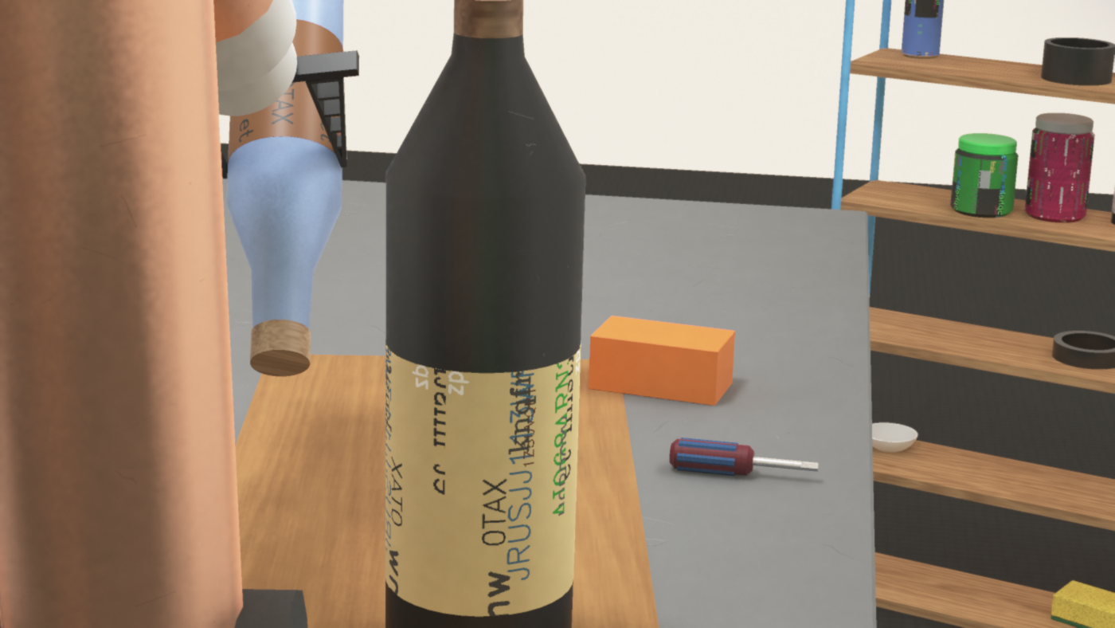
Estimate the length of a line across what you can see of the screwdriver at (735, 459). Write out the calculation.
Real size ≈ 8.6 cm
Opposite edges: (670, 453), (818, 467)
Apparent size = √((818 - 670)² + (467 - 453)²) = 149 px
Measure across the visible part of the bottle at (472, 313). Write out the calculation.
Real size ≈ 8.6 cm
Opposite edges: (386, 313), (581, 314)
Apparent size = √((581 - 386)² + (314 - 313)²) = 195 px
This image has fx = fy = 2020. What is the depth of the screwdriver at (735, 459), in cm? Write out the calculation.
Depth = focal length · real size / apparent size = 2020 · 8.6 / 149 = 116.6 cm
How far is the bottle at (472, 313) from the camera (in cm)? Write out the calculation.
Depth = focal length · real size / apparent size = 2020 · 8.6 / 195 = 89.1 cm
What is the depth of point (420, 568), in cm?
90.8
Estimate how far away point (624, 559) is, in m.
1.067
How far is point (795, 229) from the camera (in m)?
1.730
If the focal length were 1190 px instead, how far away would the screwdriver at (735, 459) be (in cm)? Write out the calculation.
Depth = focal length · real size / apparent size = 1190 · 8.6 / 149 = 68.7 cm
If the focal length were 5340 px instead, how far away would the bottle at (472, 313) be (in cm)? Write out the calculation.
Depth = focal length · real size / apparent size = 5340 · 8.6 / 195 = 235.5 cm
